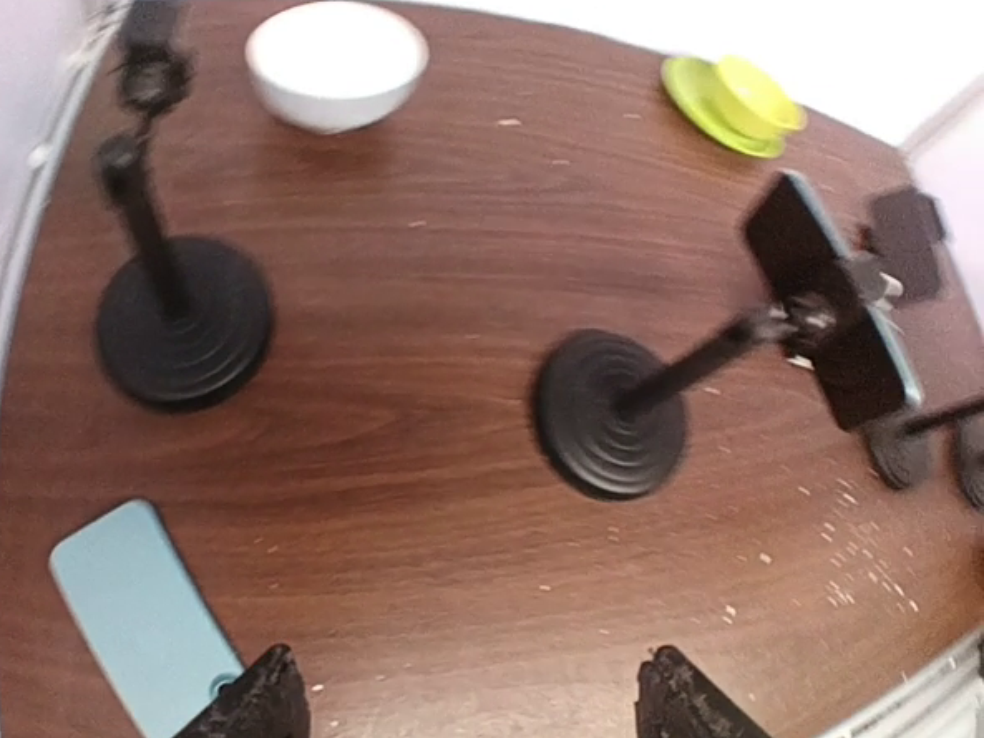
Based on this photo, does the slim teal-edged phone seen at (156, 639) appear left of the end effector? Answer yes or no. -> yes
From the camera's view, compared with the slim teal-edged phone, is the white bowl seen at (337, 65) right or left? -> right
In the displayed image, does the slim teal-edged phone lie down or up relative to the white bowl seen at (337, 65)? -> down
